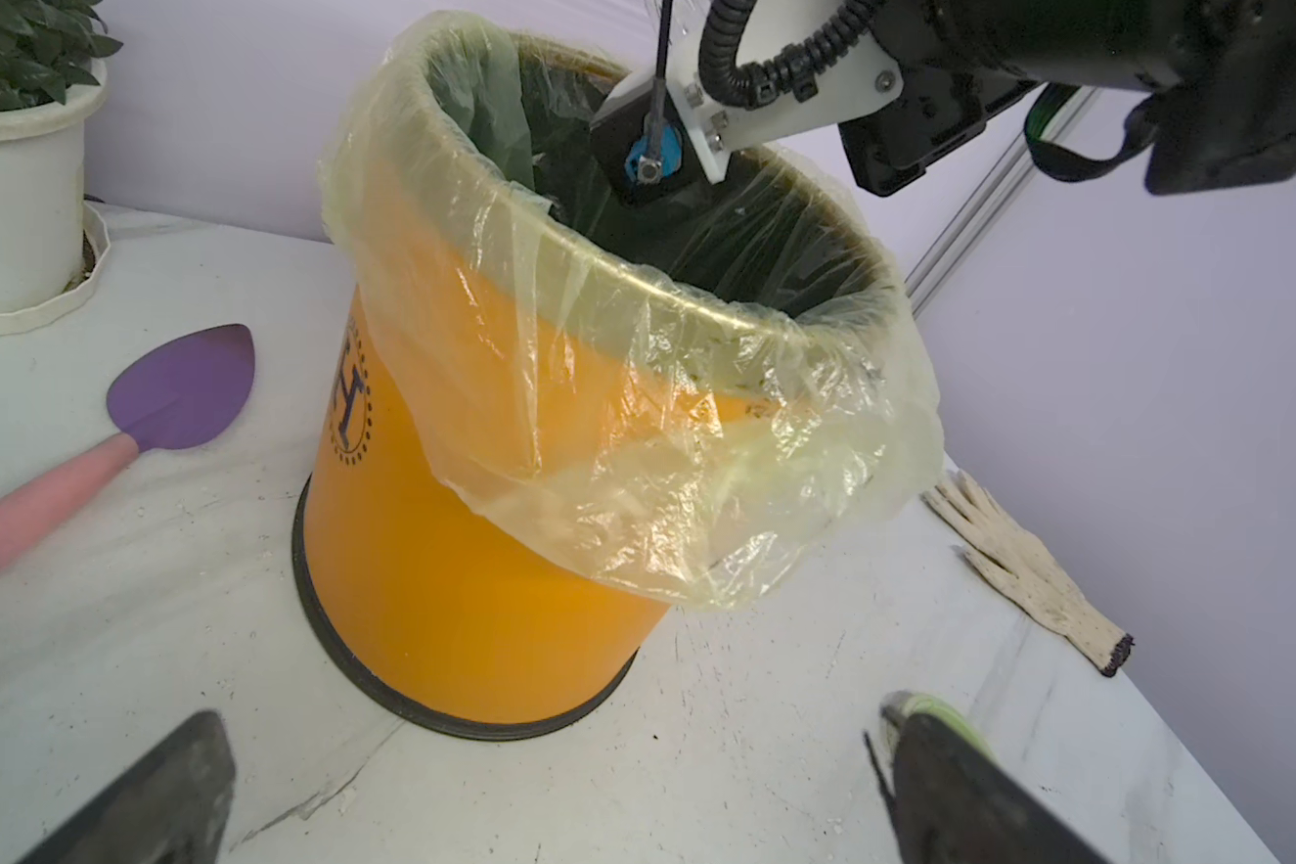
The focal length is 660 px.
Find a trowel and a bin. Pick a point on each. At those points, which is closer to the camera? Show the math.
Trowel: pixel (174, 399), depth ≈ 41.1 cm
Bin: pixel (624, 395), depth ≈ 19.7 cm
Comparison: 19.7 < 41.1
Closer to the camera: bin
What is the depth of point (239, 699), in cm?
31.7
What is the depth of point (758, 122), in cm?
21.0
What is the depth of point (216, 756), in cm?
8.9
